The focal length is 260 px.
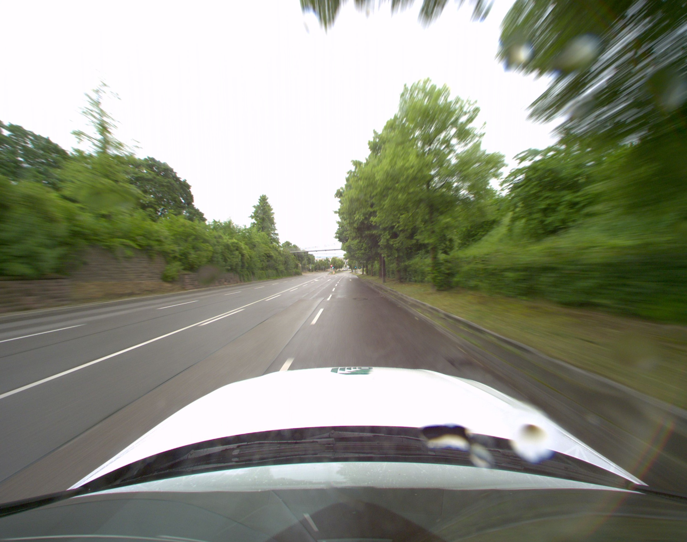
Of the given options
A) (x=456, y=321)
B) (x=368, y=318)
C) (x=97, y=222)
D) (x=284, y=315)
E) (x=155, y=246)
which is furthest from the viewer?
(x=155, y=246)

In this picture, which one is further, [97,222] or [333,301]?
[97,222]

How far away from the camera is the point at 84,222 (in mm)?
12695

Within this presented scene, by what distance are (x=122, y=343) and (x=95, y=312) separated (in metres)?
6.47

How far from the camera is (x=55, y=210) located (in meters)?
10.5

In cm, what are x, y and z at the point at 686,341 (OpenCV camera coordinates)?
(413, 87, 315)

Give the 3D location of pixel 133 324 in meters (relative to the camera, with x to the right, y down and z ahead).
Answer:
(-6.24, 1.59, 7.48)

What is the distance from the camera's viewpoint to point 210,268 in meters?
24.2

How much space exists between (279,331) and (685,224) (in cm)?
1169

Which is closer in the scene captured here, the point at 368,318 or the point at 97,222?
the point at 368,318

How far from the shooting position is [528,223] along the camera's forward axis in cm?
1368

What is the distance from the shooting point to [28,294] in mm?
9469

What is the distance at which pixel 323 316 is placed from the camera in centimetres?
847

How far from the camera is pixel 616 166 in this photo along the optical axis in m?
3.42

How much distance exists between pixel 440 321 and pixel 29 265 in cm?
1475

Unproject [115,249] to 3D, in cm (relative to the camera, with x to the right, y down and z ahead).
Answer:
(-1316, -112, 1450)

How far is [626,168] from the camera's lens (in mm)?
3308

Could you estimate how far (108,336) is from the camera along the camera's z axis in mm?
6073

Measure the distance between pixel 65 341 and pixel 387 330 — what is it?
7.25m

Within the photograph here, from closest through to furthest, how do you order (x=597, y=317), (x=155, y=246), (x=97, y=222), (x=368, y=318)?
(x=597, y=317) → (x=368, y=318) → (x=97, y=222) → (x=155, y=246)

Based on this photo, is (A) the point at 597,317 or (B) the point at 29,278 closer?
(A) the point at 597,317

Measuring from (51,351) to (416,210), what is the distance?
44.2 feet

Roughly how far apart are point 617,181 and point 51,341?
35.6 ft
